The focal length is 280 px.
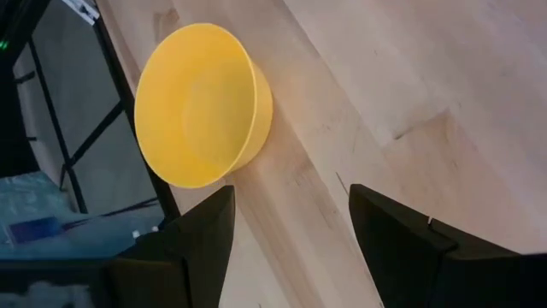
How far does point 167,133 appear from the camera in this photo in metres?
0.241

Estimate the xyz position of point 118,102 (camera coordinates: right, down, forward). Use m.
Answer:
(-0.178, -0.060, 0.317)

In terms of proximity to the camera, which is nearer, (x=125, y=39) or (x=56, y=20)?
(x=125, y=39)

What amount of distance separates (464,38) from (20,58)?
1.958ft

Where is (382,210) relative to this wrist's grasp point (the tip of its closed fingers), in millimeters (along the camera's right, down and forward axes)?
(22, -2, -28)

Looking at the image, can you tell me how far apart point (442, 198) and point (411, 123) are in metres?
0.049

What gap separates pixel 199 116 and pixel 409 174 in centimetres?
17.9

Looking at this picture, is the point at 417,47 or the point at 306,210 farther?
the point at 306,210

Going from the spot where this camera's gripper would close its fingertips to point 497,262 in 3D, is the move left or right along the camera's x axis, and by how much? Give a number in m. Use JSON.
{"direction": "right", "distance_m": 0.028}

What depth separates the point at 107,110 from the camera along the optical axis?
1.071ft

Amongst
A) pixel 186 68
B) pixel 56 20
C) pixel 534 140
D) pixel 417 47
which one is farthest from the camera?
pixel 56 20

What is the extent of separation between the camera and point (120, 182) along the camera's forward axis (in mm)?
317

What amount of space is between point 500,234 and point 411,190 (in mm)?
50

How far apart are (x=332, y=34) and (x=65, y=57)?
1.223 ft

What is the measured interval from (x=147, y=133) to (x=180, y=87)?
0.050 metres

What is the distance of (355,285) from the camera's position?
0.623 feet

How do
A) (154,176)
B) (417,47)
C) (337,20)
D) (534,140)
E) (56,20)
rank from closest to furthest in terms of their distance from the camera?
1. (534,140)
2. (417,47)
3. (337,20)
4. (154,176)
5. (56,20)

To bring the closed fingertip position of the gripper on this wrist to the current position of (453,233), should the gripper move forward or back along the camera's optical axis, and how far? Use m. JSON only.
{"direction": "back", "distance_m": 0.042}

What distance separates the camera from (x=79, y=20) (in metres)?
0.355

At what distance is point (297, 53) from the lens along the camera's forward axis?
8.26 inches

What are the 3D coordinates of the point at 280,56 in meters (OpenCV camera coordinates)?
(0.006, -0.076, 0.217)

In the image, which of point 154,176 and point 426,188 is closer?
point 426,188

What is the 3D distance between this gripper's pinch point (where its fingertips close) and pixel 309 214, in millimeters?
101

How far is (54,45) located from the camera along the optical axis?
1.273ft

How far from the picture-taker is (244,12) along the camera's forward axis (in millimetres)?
233

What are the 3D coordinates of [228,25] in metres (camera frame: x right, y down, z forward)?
(-0.038, -0.113, 0.241)

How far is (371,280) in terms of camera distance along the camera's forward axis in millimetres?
185
